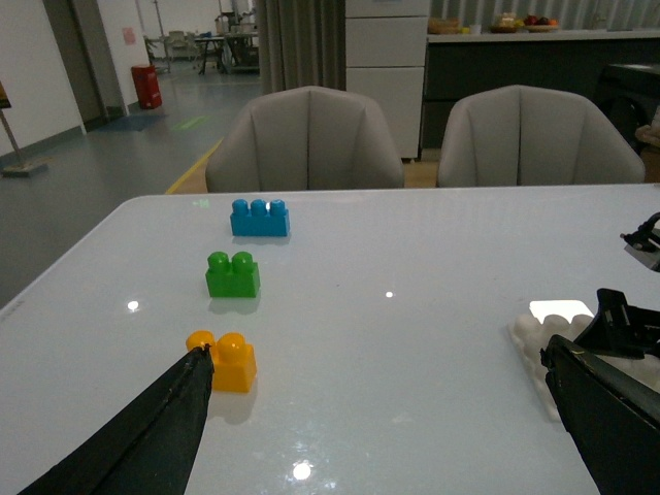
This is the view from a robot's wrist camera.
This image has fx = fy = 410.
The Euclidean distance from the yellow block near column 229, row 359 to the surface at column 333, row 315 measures 6.4 inches.
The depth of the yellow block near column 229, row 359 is 15.5 inches.
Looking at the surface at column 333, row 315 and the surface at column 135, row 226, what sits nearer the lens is the surface at column 333, row 315.
